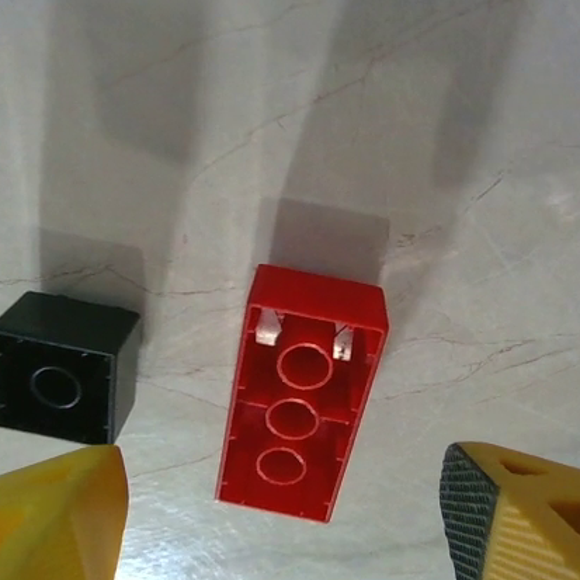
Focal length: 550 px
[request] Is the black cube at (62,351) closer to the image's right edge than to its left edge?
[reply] No
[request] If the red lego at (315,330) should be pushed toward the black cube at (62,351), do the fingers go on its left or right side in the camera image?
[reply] Right
